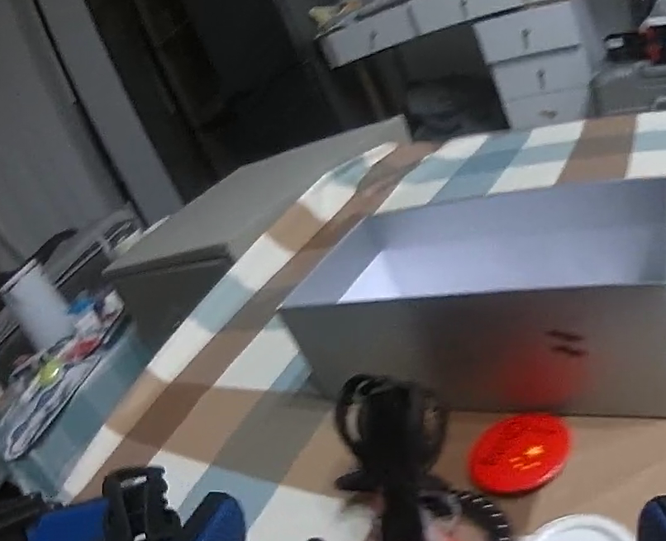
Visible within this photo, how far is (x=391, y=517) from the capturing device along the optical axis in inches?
5.49

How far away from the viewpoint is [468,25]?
1617 mm

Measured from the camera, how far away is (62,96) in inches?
114.33

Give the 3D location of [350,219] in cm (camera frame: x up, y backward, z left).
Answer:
(5.4, -54.1, -1.8)

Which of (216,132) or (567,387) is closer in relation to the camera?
(567,387)

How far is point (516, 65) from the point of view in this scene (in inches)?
61.50

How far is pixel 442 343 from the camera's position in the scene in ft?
0.67

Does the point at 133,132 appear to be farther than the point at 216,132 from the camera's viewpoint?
Yes

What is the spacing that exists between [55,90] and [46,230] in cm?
92.1

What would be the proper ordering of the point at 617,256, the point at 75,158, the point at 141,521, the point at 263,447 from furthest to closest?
the point at 75,158, the point at 263,447, the point at 617,256, the point at 141,521

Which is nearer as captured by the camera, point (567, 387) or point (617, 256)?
point (567, 387)

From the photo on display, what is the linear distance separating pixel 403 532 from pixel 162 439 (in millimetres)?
247

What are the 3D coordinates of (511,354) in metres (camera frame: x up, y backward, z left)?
(-0.032, -0.186, -0.068)

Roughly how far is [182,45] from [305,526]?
2617 millimetres

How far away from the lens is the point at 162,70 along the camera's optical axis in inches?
98.32

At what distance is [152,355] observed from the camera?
90.7 cm

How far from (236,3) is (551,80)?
1319mm

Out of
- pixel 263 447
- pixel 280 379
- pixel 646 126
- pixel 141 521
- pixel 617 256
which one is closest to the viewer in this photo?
pixel 141 521

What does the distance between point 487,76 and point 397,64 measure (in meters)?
0.46

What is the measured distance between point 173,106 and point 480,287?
2.68m

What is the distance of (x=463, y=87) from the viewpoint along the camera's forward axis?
1.95 m

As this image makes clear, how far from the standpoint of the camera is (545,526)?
0.14 m

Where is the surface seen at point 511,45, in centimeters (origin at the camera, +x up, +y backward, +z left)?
(78.2, -152.7, -55.2)
